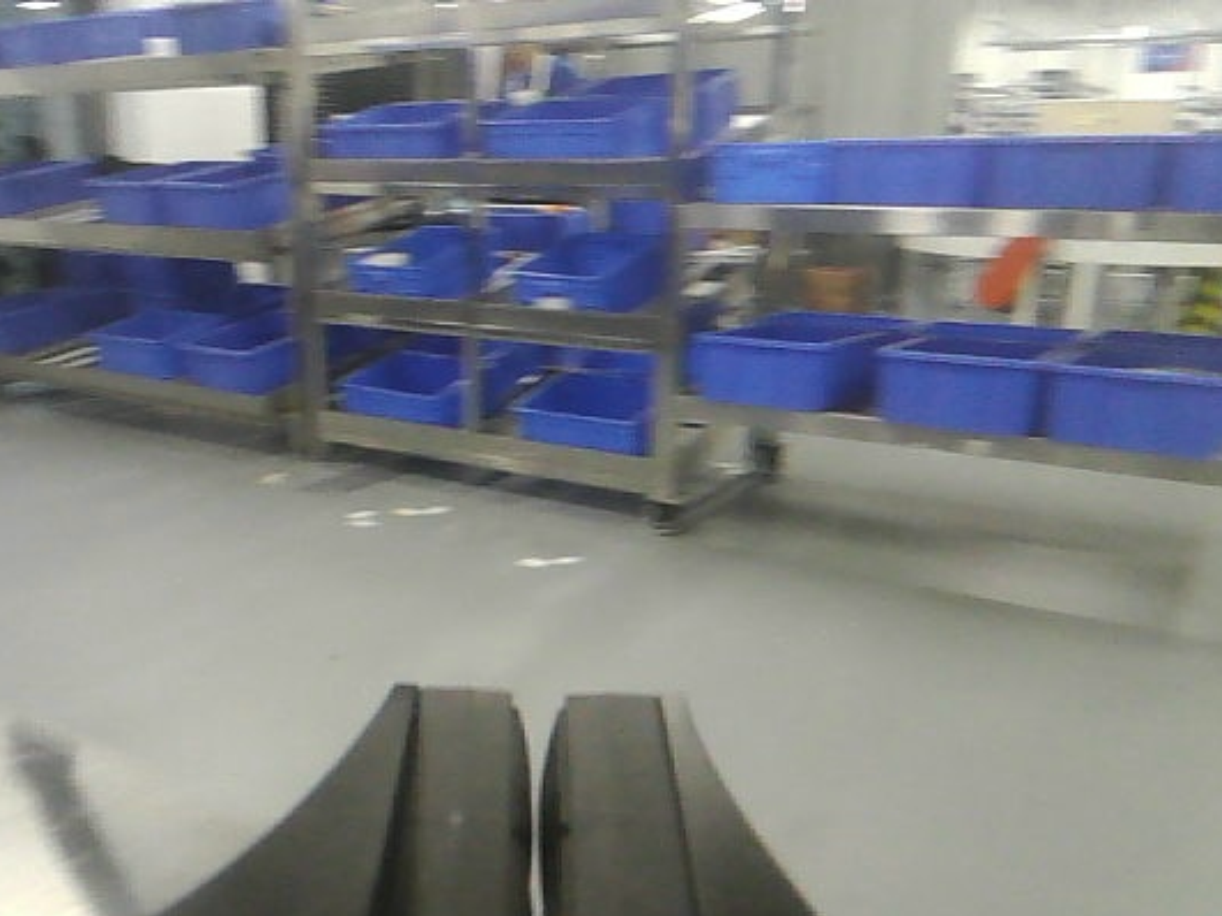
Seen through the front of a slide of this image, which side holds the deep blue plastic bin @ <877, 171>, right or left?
right
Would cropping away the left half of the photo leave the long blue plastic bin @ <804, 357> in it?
yes
